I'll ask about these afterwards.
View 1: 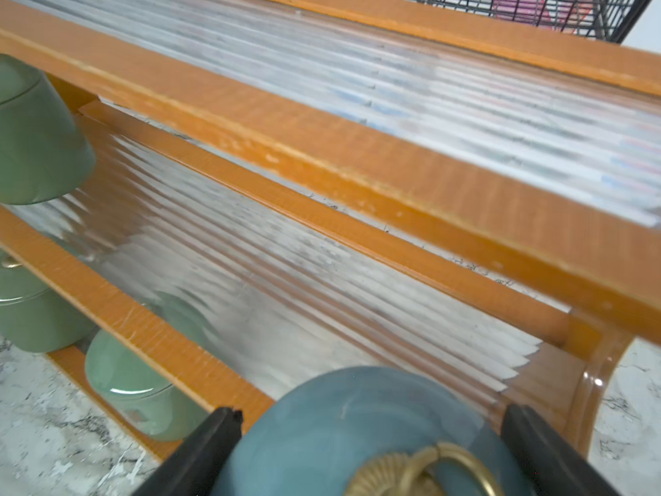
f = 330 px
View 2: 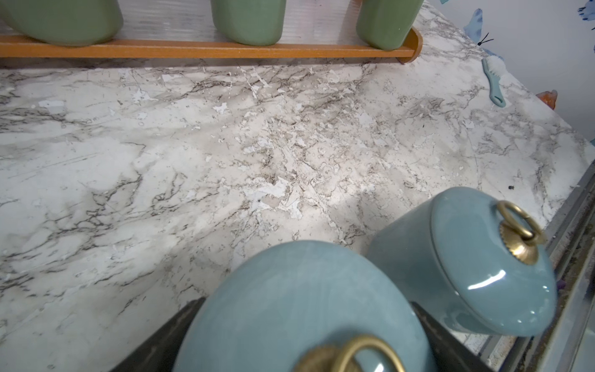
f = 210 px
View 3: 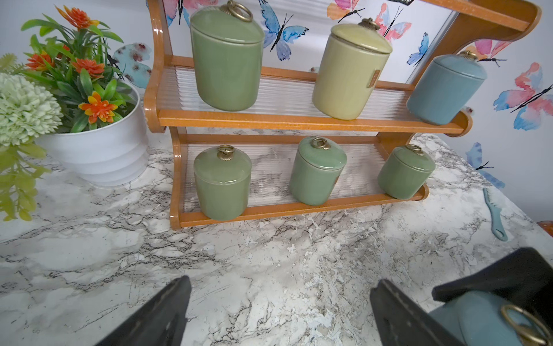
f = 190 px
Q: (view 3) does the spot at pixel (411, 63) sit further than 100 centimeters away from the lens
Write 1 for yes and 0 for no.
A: 0
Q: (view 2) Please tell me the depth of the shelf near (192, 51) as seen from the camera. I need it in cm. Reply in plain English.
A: It's 20 centimeters away.
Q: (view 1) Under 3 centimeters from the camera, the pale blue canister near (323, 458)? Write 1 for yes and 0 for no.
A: 0
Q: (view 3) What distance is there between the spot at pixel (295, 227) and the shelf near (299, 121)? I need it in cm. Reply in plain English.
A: 17 centimeters
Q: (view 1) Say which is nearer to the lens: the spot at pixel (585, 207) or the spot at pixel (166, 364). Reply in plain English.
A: The spot at pixel (585, 207) is closer to the camera.
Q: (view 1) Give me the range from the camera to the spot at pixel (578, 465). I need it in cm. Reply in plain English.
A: Maybe 7 centimeters.
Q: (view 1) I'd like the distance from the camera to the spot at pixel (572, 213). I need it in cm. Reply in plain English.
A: About 6 centimeters.
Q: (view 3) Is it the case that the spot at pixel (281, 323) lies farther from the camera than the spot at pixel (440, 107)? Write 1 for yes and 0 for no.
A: 0
